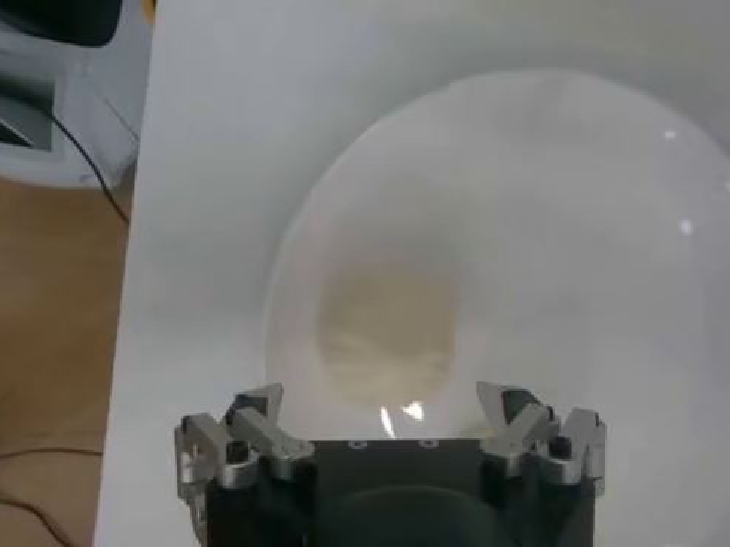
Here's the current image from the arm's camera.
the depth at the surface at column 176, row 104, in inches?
around 11.1 in
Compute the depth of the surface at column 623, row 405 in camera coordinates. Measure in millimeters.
around 304 mm
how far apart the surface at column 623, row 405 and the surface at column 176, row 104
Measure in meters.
around 0.323 m
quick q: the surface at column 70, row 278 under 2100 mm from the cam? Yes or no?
yes
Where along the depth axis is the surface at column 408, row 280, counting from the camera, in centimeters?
around 29.0 cm
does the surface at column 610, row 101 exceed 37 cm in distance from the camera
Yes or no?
no
